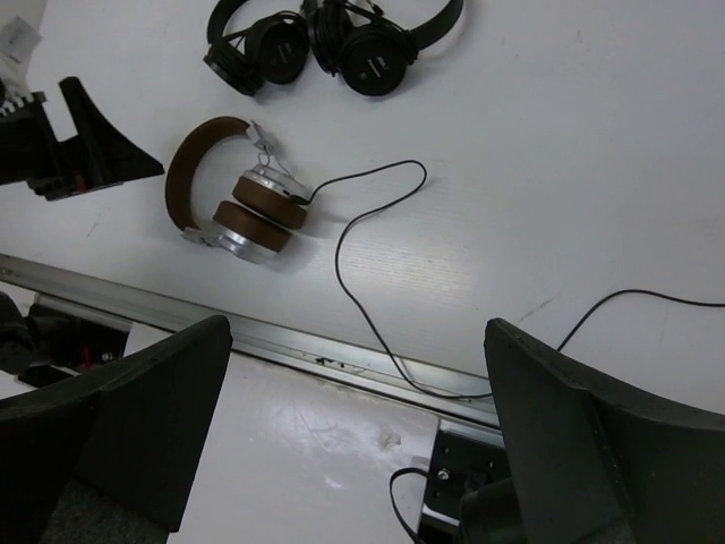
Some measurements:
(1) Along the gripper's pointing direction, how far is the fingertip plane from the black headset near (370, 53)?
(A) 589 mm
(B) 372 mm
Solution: B
